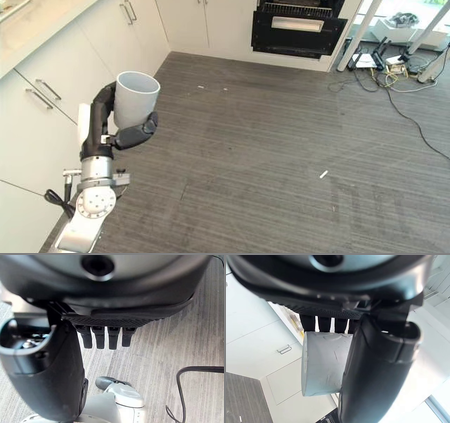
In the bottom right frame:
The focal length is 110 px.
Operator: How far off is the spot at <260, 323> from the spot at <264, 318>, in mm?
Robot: 60 millimetres
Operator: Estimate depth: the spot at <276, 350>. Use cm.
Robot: 118.6 centimetres
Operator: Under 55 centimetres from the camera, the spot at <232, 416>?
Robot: no
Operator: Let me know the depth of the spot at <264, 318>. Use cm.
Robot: 84.5 centimetres
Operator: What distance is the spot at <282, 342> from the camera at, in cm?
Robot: 114.5 centimetres
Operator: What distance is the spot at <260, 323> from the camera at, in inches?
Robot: 34.0 inches
